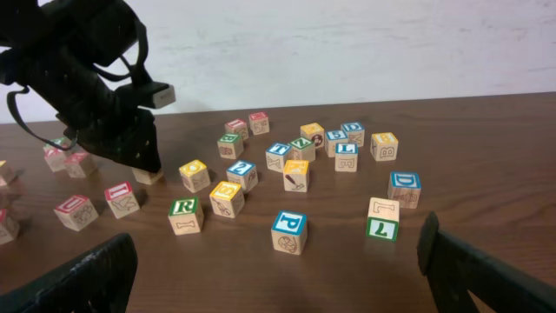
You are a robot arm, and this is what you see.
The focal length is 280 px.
The gripper must shift which way to line up with the red-lettered cube seen at [120, 196], left or right?
left
Could you estimate how far the green-faced cube seen at [186, 216] is from the fingertips of the gripper? I need it in centimeters. No need to be exact.
roughly 24 cm
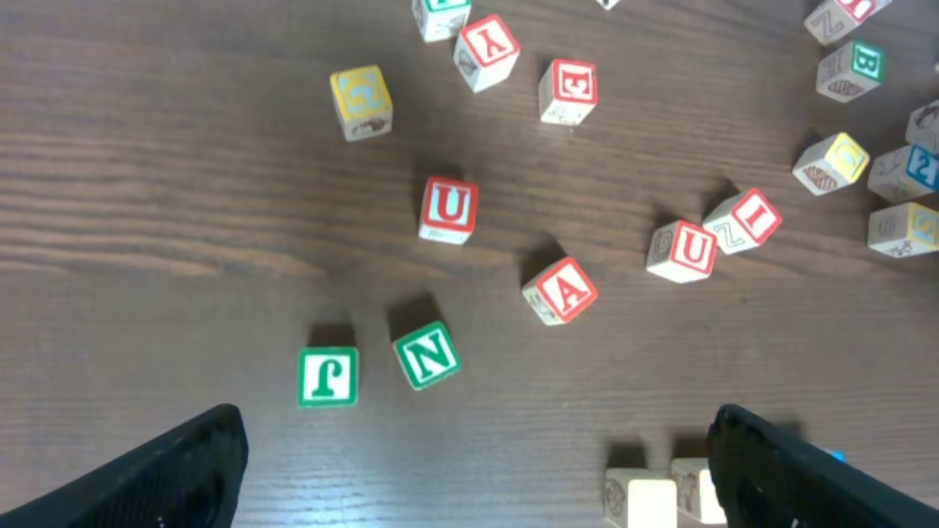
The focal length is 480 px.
The gripper must shift which way to line up with the red-lettered cube seen at [451, 195], left or right?
left
Could you estimate how far the red-bordered cube seen at [559, 294] is from the fingertips of the gripper? I need it in centimeters. No need to be exact.
roughly 20 cm
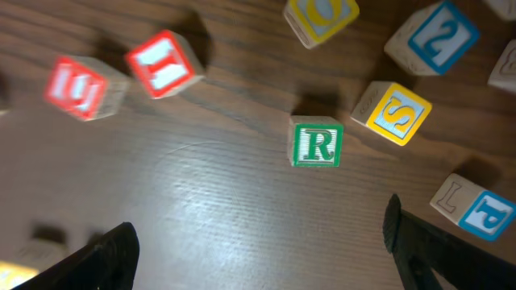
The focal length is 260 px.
The gripper must shift which way to line up with the red-lettered cube seen at [89, 85], left or right?
left
Could you estimate how far the green-faced cube seen at [316, 132] is from the fingertips of the gripper? I need it in centimeters. No need to be exact.
roughly 9 cm
